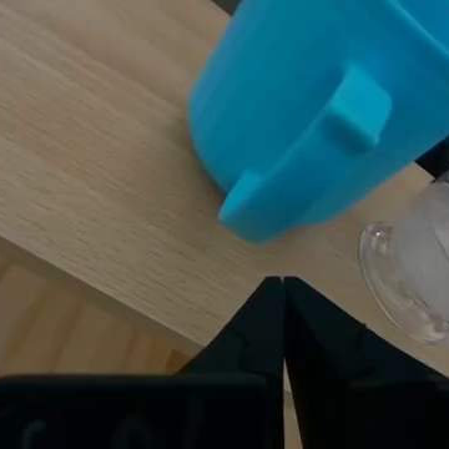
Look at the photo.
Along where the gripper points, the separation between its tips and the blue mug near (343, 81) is 15 mm.
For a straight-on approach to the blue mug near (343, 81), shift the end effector 15 mm to the right and 55 mm up.
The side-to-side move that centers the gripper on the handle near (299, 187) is 4 mm to the right.
